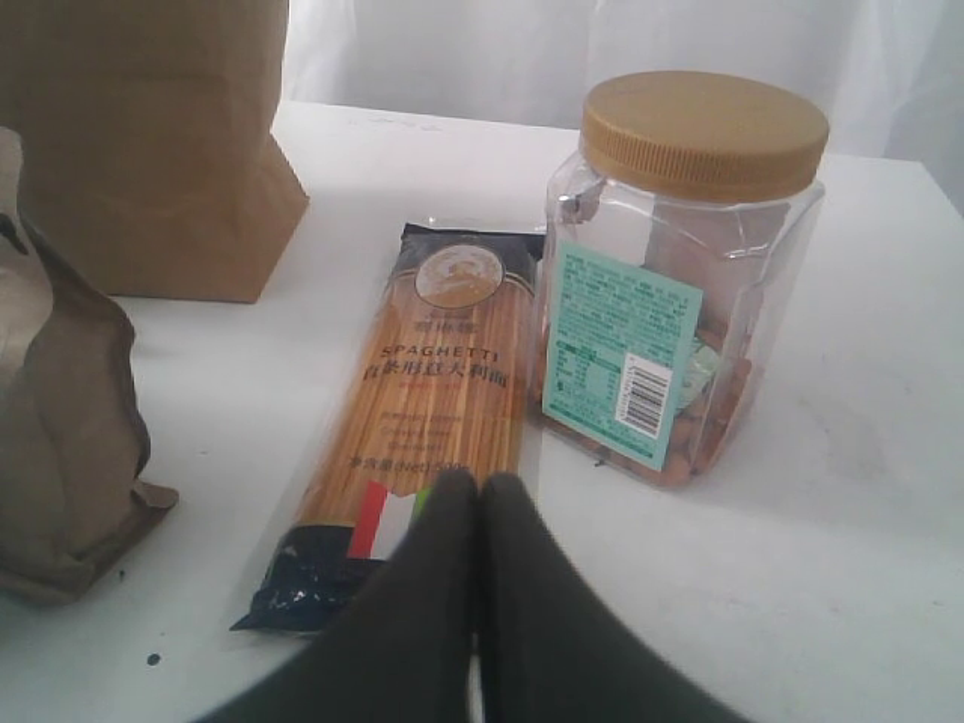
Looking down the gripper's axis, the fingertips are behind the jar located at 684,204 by 6.6 in.
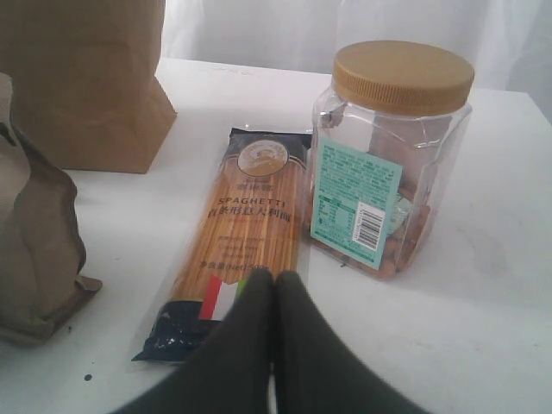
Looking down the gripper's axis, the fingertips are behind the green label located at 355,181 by 7.5 in.
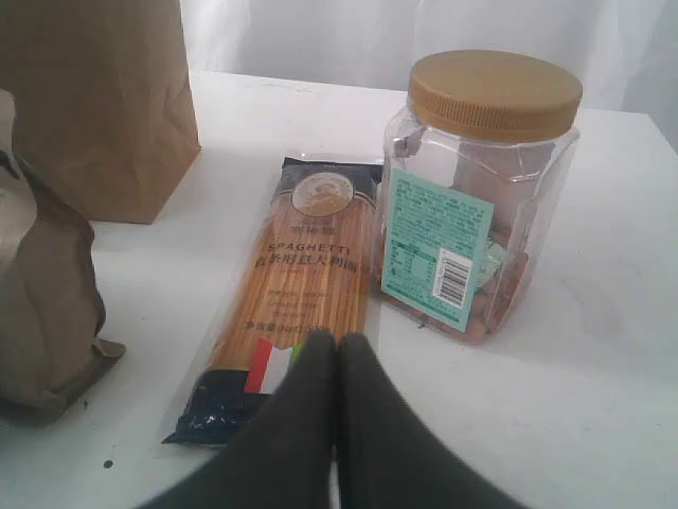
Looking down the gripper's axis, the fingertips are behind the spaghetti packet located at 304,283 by 8.4 in.
